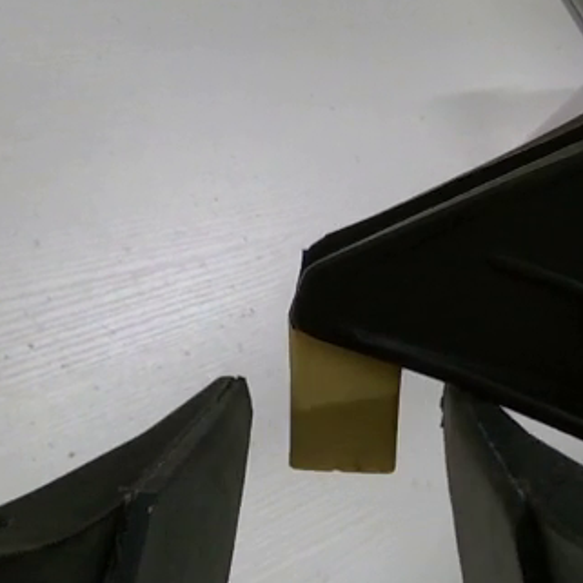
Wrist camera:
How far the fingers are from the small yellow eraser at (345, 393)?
The gap from the gripper tips to the small yellow eraser at (345, 393) is around 0.7 in.
